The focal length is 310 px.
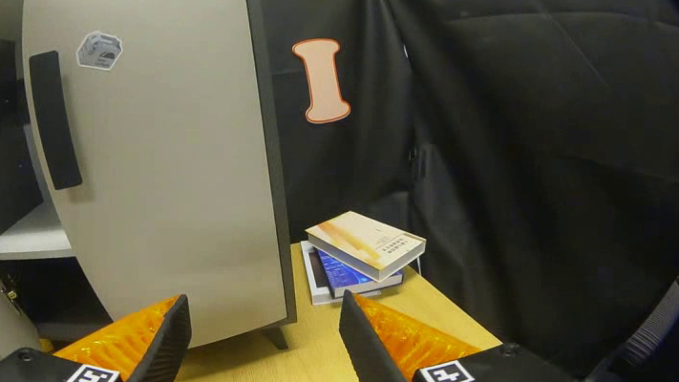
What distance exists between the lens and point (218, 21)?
0.250 metres

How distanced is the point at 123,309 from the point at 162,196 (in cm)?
19.1

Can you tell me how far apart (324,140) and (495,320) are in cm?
91.2

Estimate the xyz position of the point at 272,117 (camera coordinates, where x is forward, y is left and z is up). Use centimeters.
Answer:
(32.4, 7.3, 9.3)

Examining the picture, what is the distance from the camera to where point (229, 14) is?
10.00 inches

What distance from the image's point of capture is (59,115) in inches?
6.67

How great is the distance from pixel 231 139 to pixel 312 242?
51.6cm

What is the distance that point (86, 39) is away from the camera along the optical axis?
172 mm

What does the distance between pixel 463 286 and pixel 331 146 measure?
0.705m

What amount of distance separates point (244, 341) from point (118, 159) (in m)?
0.472

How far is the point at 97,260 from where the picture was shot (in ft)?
0.815

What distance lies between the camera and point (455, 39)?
28.36 inches

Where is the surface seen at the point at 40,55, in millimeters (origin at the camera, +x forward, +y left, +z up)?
(135, 246, 133)

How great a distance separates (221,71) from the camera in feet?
0.890

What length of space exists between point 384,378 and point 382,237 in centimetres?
65.0

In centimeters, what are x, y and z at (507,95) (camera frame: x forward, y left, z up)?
(66.6, -45.6, 26.2)

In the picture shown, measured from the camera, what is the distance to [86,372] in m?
0.049

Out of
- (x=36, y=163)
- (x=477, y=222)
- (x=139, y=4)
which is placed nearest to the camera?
(x=139, y=4)

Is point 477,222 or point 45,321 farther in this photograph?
point 477,222

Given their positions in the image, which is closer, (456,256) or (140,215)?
(140,215)

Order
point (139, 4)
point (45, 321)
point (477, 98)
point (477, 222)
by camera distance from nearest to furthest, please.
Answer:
point (139, 4)
point (45, 321)
point (477, 98)
point (477, 222)

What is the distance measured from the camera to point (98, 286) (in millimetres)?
257

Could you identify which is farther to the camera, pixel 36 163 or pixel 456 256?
pixel 456 256
